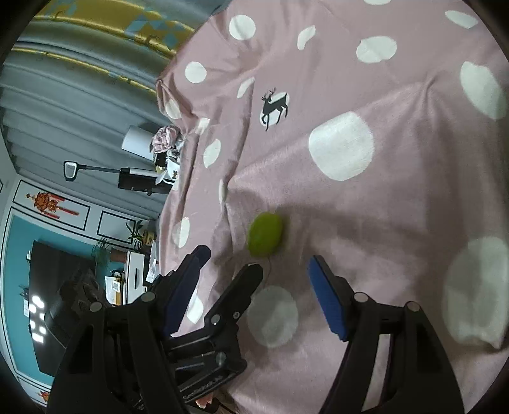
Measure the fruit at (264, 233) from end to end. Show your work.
True span ≈ 4.9 cm
Opposite edges: (259, 257), (270, 212)
Apparent span = sqrt((270 - 259)^2 + (257 - 212)^2) = 46 px
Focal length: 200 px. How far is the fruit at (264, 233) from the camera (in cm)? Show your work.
Distance = focal length * true span / apparent span = 200 * 4.9 / 46 = 21.3 cm
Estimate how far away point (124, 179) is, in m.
1.140
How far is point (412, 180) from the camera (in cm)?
11.7
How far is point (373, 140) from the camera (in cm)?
14.8
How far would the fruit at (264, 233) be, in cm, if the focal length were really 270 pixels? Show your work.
Distance = focal length * true span / apparent span = 270 * 4.9 / 46 = 28.8 cm
